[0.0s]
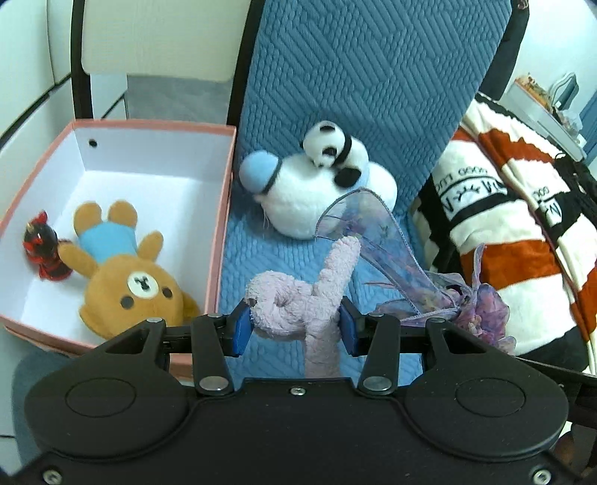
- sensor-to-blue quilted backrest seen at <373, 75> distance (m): 0.356
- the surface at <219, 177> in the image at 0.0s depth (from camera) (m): 0.483
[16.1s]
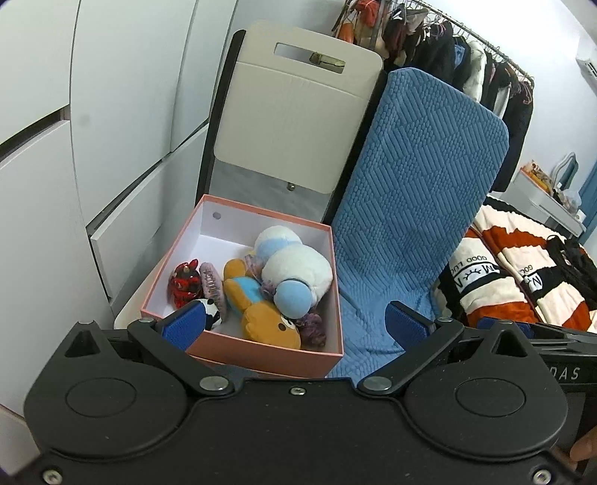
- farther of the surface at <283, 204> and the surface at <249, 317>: surface at <283, 204>
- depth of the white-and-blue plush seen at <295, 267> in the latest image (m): 0.514
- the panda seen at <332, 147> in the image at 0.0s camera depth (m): 0.366
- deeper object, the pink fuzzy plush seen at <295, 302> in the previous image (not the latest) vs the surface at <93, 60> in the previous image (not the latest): surface at <93, 60> in the previous image (not the latest)
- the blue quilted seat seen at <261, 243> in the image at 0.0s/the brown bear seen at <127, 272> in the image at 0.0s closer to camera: brown bear
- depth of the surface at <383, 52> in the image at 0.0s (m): 0.328
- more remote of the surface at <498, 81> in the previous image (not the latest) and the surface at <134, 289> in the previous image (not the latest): surface at <498, 81> in the previous image (not the latest)
